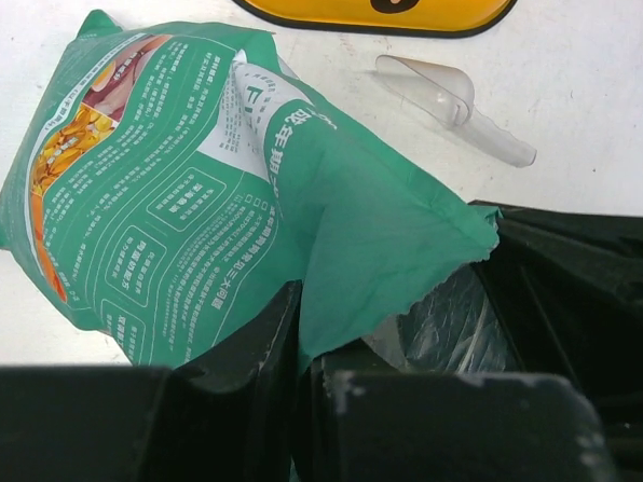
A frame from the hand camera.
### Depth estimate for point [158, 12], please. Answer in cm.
39.7 cm

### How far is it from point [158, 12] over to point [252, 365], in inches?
16.6 in

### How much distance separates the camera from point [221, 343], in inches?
3.6 in

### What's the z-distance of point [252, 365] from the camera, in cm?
7.9 cm

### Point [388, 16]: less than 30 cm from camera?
no

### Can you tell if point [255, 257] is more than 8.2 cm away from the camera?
yes

